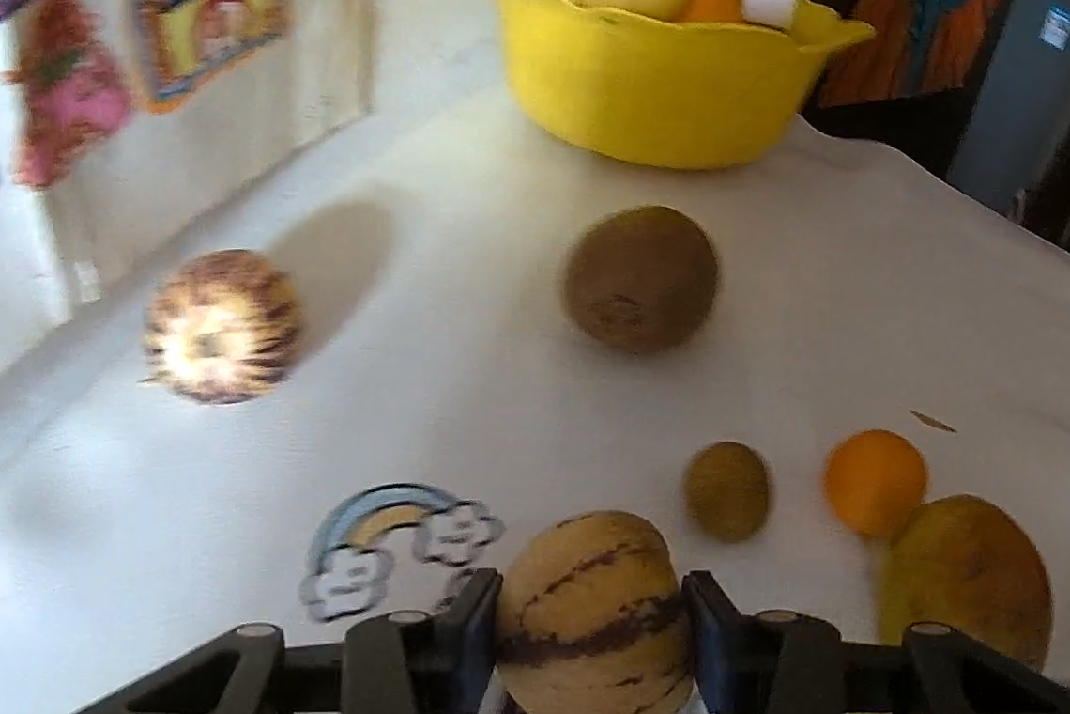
1. Going by the photo, to move the white cloth at (150, 524) to where the kiwi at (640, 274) is, would you go right or left?
right
2. If the yellow bowl at (687, 96) stays put, which way does the small brown round fruit at (222, 321) go to reach it, right or left?
right
3. The white cloth at (150, 524) is where the yellow bowl at (687, 96) needs to go. Does it have to move closer to the camera or farther from the camera?
closer
4. If the yellow bowl at (687, 96) were pushed to the small brown round fruit at (222, 321), would it move closer to the viewer or farther from the viewer?
closer
5. Is the kiwi too wide for a parallel gripper with a 12 cm stroke?
nope
6. To reach the small brown round fruit at (222, 321), which vertical direction in the picture must the yellow bowl at (687, 96) travel?
down
7. The white cloth at (150, 524) remains still. In the picture, must the kiwi travel down or up to get to it?
down
